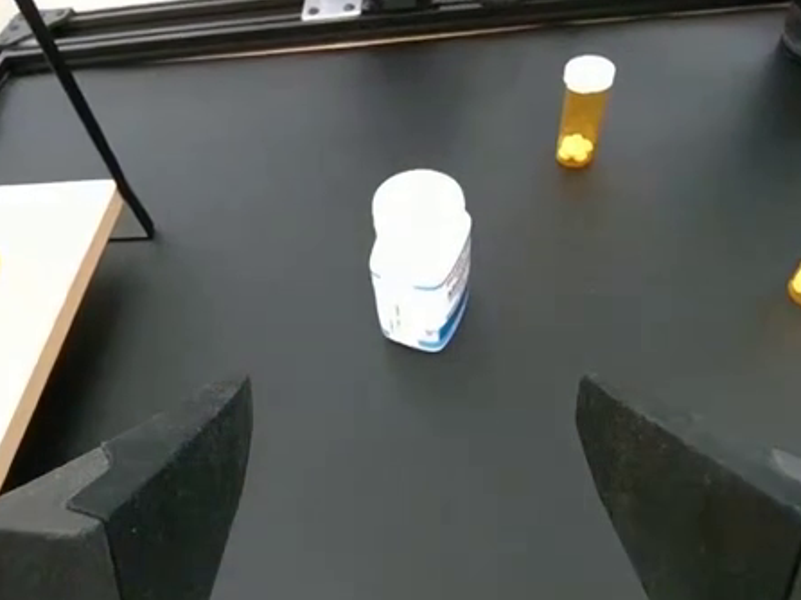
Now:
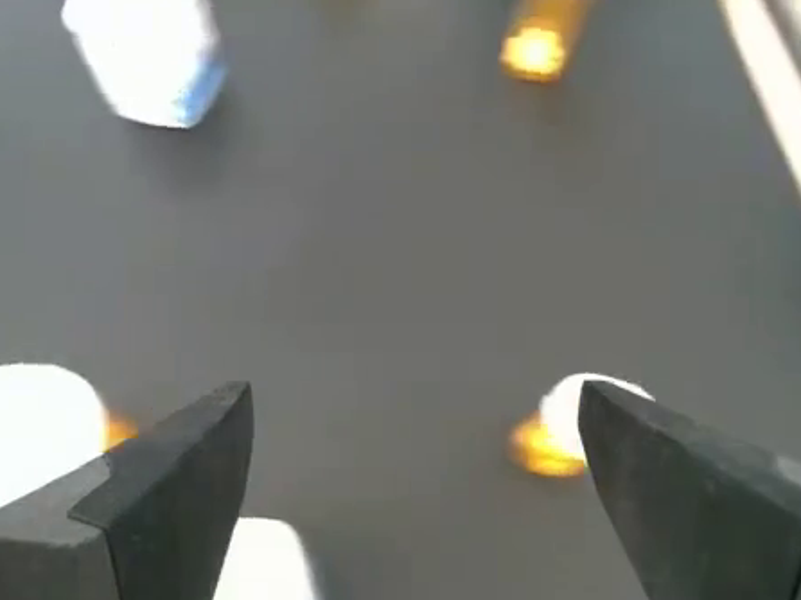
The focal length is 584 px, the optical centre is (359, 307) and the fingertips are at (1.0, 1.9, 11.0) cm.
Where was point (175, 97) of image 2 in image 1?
[430, 328]
